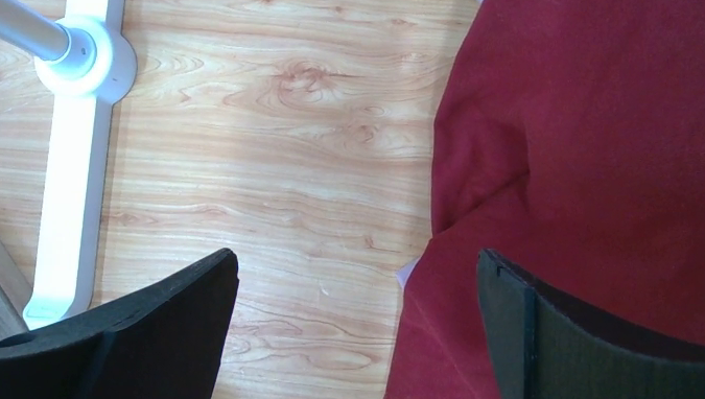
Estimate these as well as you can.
Depth check: which is nearer the camera, the red garment seen at <666, 110> or point <332, 23>? Tell me briefly.
Answer: The red garment seen at <666, 110>, it seems.
Of the two, point <489, 367> and point <304, 95>, which one is farther back? Answer in a sentence.
Answer: The farther one is point <304, 95>.
Depth estimate for point <257, 234>, please. (in cm) Tell me briefly.
Answer: Estimated at 32 centimeters.
Tell me the depth offset from point <203, 299> to point <433, 154>. (in cm) Tell me briefly.
Answer: About 18 centimeters further away.
Depth estimate for point <67, 220>, please. (in cm) Tell me briefly.
Answer: About 31 centimeters.
